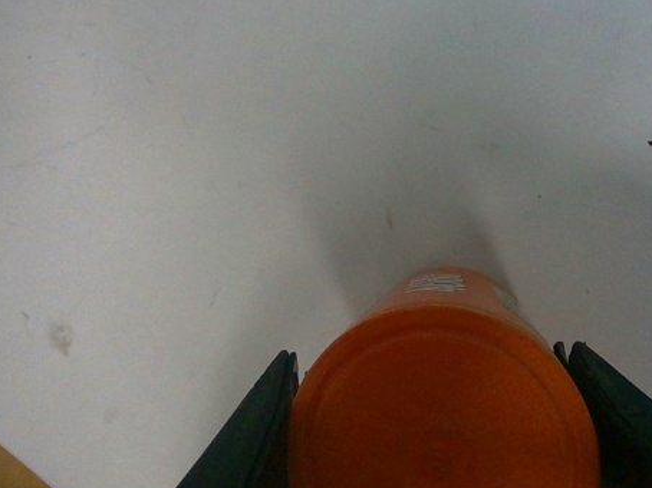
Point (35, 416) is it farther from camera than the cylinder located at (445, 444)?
yes
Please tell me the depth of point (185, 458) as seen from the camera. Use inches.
7.3 in
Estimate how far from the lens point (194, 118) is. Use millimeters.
178 mm
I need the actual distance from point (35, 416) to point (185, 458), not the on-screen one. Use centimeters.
5.8 cm
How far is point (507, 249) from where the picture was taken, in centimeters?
15.3 cm
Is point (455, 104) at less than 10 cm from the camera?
no
